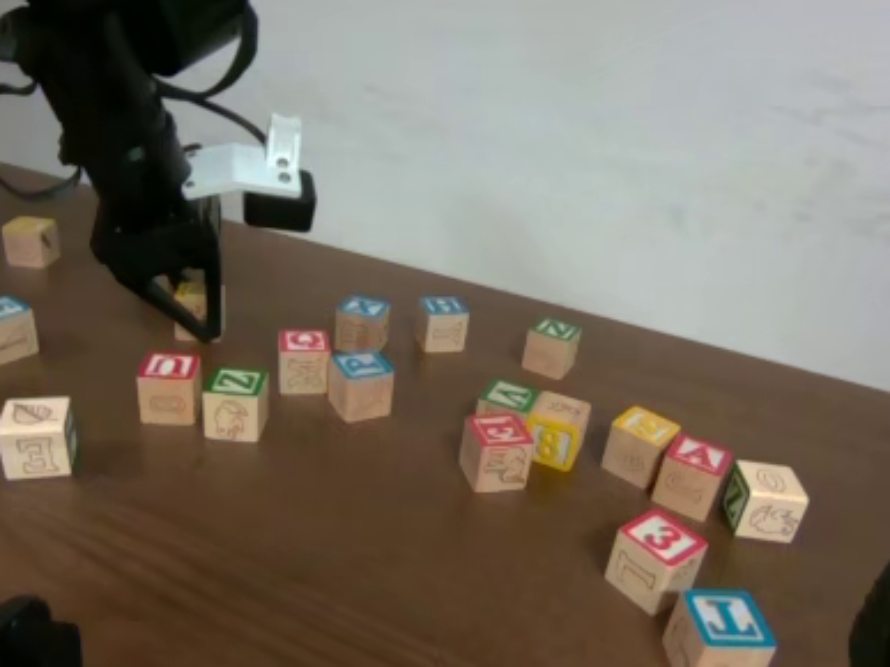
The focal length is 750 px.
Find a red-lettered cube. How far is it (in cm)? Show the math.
Pixel: (497, 440)
Endpoints: (496, 415), (496, 491)
Size in the image = 491 − 415 = 76 px
True size ≈ 4.1 cm
Distance from the camera = focal length × true size / size in the image = 750 × 4.1 / 76 = 40.5 cm
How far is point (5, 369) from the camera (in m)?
0.458
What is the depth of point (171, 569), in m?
0.331
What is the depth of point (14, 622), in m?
0.081
